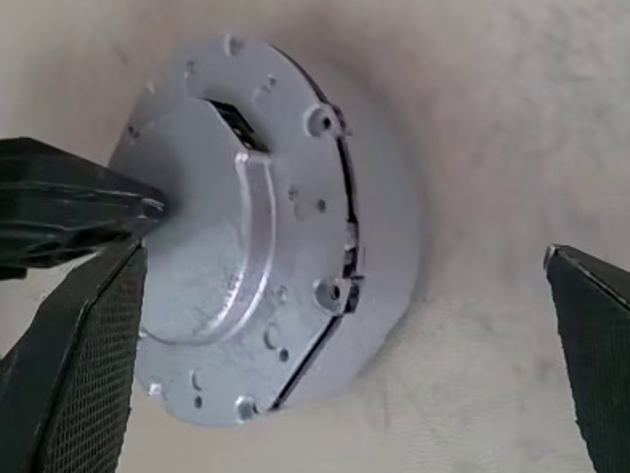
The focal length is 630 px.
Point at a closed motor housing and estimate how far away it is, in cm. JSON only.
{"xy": [276, 234], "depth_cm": 14.1}
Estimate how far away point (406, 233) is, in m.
0.145
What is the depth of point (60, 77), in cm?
27.5
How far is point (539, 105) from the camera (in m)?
0.135
